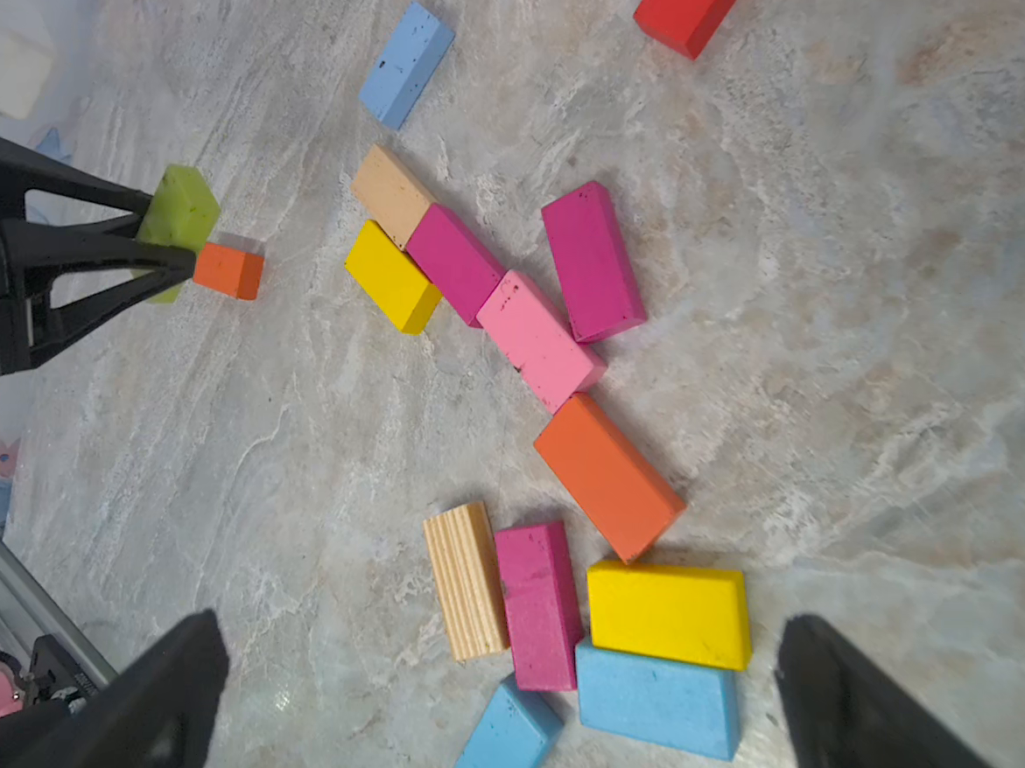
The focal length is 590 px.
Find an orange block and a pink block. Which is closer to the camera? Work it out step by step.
Orange block: at (628, 500), depth ≈ 23.2 cm
Pink block: at (586, 241), depth ≈ 25.6 cm
Comparison: 23.2 < 25.6
Answer: orange block
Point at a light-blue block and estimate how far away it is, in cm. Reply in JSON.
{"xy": [423, 38], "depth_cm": 32.6}
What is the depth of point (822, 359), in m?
0.216
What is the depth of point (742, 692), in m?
0.217
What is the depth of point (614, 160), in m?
0.272
